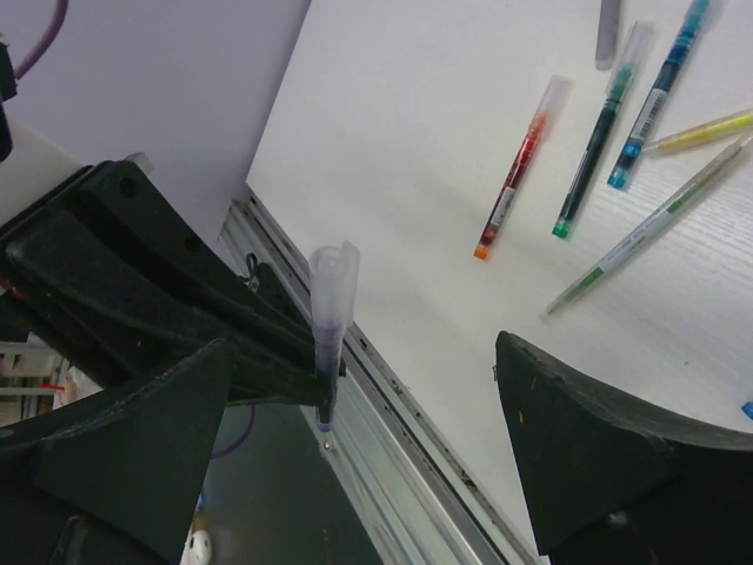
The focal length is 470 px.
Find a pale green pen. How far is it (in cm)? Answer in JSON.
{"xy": [697, 187], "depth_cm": 25.0}
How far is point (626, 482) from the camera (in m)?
0.072
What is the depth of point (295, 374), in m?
0.187
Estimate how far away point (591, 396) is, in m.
0.093
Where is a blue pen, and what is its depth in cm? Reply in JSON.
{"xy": [628, 161], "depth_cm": 28.0}
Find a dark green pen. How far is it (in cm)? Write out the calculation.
Location: (633, 52)
Edge pixels: (556, 236), (645, 23)
Apparent span = sqrt((645 - 556)^2 + (236 - 23)^2) = 231 px
Physical span ≈ 14.2 cm
Depth = focal length * physical span / apparent span = 470 * 14.2 / 231 = 28.9 cm
